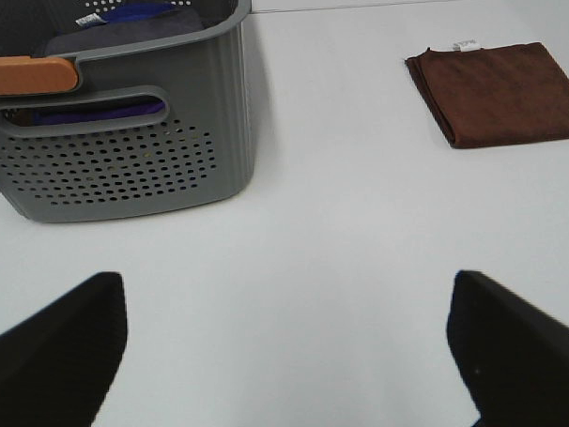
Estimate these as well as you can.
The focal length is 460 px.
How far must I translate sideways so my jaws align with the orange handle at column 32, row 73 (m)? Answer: 0.155 m left
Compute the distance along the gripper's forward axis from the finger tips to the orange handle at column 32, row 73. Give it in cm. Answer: ~19.3 cm
